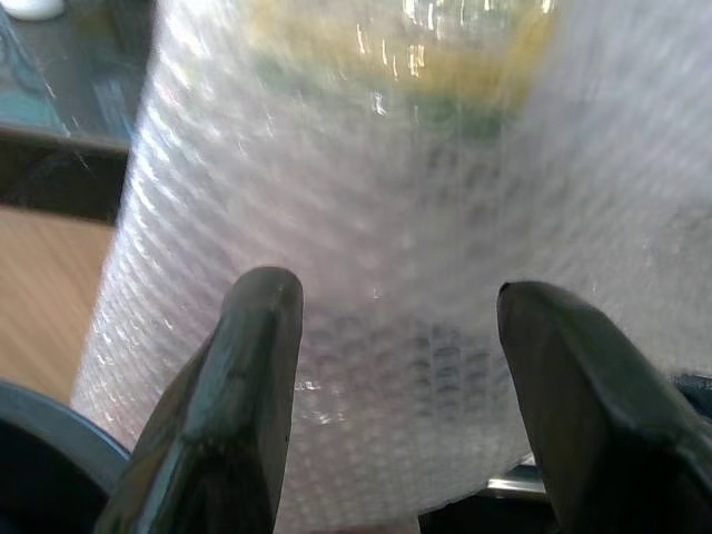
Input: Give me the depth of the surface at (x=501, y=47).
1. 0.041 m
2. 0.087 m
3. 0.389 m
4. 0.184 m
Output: 2
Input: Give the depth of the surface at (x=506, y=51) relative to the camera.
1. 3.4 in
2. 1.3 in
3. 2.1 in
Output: 1
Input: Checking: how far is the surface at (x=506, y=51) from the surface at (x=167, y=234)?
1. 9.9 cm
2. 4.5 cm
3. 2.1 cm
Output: 1
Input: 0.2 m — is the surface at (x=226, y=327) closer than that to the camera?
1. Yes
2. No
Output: 1
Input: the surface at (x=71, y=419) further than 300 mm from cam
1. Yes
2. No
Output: 2
